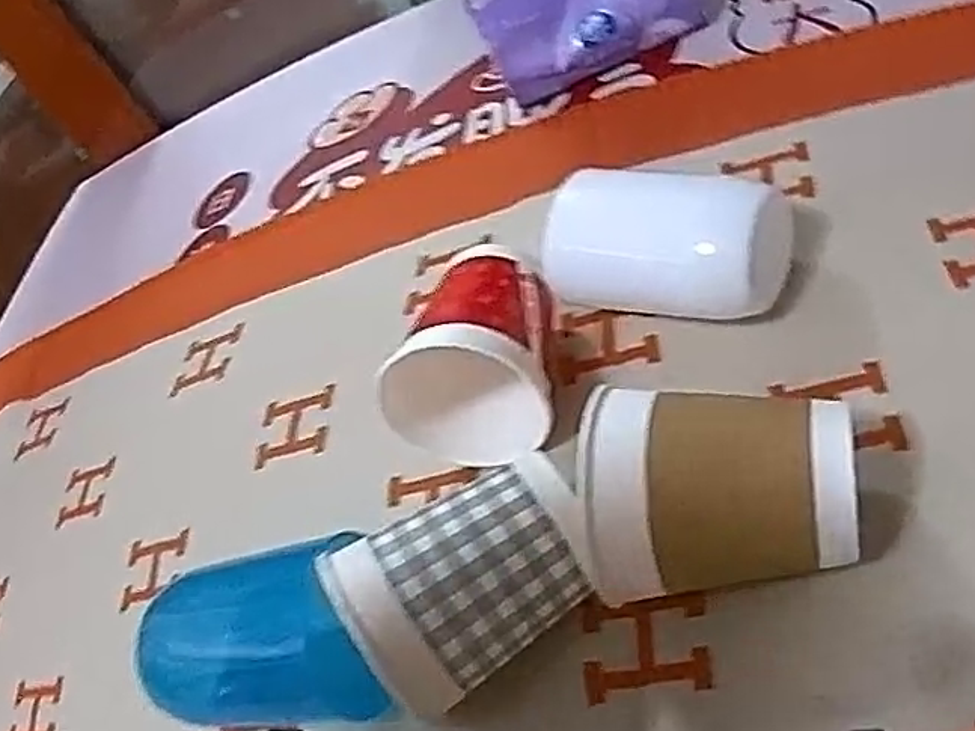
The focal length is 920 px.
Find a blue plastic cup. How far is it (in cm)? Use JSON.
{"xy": [240, 644], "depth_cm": 32.3}
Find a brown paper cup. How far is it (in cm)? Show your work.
Location: (701, 493)
Edges: (582, 498), (855, 482)
Span in pixels = √((855 − 582)² + (498 − 482)²) = 273 px
True span ≈ 8.4 cm
Distance = focal length × true span ÷ span in pixels = 920 × 8.4 ÷ 273 = 28.3 cm
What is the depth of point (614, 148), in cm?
48.9
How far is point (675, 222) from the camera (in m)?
0.36
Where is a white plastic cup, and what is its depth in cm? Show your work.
Location: (642, 241)
Edges: (544, 234), (792, 254)
Span in pixels = √((792 − 544)² + (254 − 234)²) = 249 px
True span ≈ 10.4 cm
Distance = focal length × true span ÷ span in pixels = 920 × 10.4 ÷ 249 = 38.4 cm
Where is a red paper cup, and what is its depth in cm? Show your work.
Location: (466, 385)
Edges: (434, 452), (541, 281)
Span in pixels = √((541 − 434)² + (452 − 281)²) = 202 px
True span ≈ 8.7 cm
Distance = focal length × true span ÷ span in pixels = 920 × 8.7 ÷ 202 = 39.6 cm
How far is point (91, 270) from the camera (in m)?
0.71
